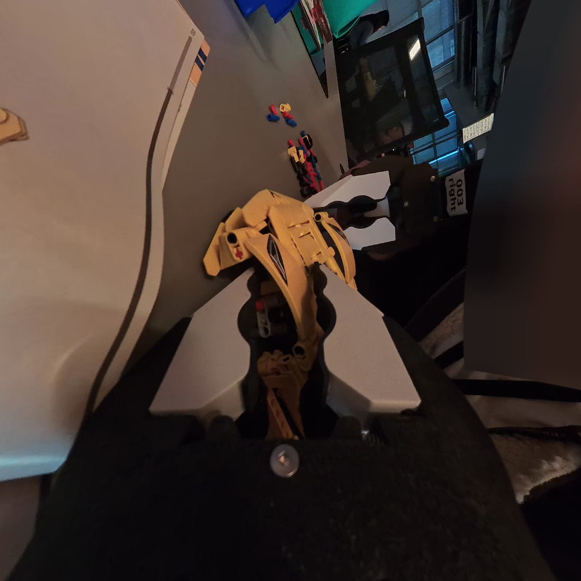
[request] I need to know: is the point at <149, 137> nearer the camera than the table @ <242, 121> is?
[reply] Yes.
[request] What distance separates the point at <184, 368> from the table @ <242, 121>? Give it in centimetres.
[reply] The point at <184, 368> and the table @ <242, 121> sit about 21.1 cm from each other.
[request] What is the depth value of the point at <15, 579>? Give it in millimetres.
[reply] The depth of the point at <15, 579> is 39 mm.
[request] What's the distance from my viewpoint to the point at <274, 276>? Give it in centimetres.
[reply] Looking through the camera, the point at <274, 276> is about 11.5 cm away.
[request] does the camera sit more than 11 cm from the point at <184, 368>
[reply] No.
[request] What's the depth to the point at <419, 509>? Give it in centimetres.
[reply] The point at <419, 509> lies at roughly 4.3 cm from the camera.
